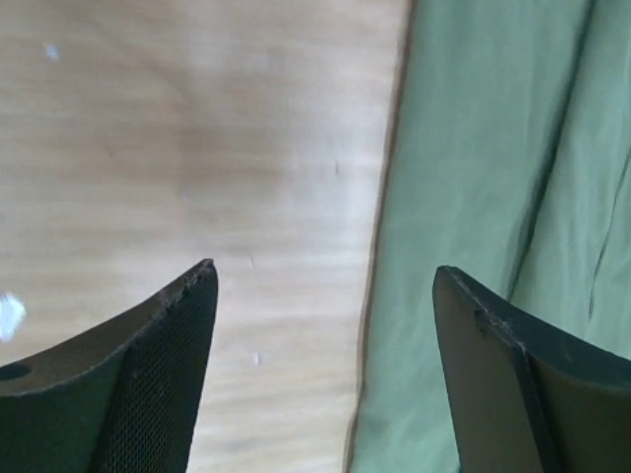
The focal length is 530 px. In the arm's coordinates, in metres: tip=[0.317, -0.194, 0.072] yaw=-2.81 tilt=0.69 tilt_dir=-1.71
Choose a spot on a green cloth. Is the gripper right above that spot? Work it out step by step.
Green cloth: at (588, 86)
Spot straight below the gripper: (273, 214)
Gap right in the image ≈ 0.145 m
Gap up in the image ≈ 0.047 m
Image right, in the arm's axes = (cos(yaw), sin(yaw)) = (cos(-2.81), sin(-2.81)) = (-0.946, -0.326)
Image up, in the arm's axes = (-sin(yaw), cos(yaw)) = (0.326, -0.946)
Move = gap right * image right + gap up * image up = 0.145 * (-0.946, -0.326) + 0.047 * (0.326, -0.946) = (-0.122, -0.092) m
New position = tip + move = (0.317, -0.194) + (-0.122, -0.092) = (0.195, -0.286) m
Distance to move = sqrt((-0.122)^2 + (-0.092)^2) = 0.153 m
Lined up (within 0.02 m)? 0.153 >= 0.02, so no
